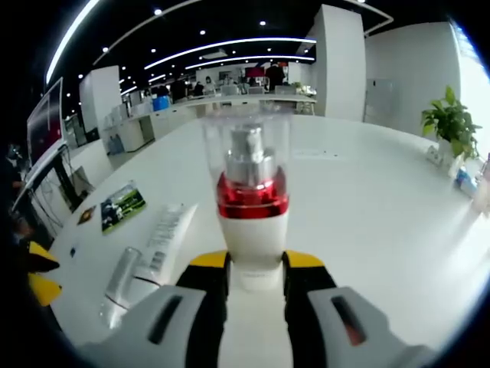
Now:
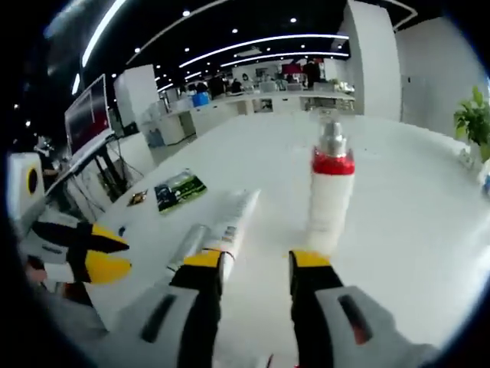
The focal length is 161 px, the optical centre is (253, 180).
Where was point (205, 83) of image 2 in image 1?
[168, 86]
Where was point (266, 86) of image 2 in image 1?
[228, 89]
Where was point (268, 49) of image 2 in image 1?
[234, 52]
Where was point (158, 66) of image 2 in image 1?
[124, 67]
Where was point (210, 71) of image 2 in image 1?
[173, 74]
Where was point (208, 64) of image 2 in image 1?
[173, 66]
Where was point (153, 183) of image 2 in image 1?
[101, 198]
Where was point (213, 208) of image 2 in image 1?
[150, 228]
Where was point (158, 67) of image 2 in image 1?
[123, 68]
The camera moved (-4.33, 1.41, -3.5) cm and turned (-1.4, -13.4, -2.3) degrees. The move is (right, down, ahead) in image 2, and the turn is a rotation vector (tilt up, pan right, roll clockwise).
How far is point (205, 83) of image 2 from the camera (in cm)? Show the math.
Match in image 1: (168, 86)
Lens distortion: too large to triangulate
Depth ≈ 437.1 cm
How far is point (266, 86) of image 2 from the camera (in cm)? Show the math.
Match in image 1: (228, 89)
Lens distortion: too large to triangulate
Depth ≈ 391.7 cm
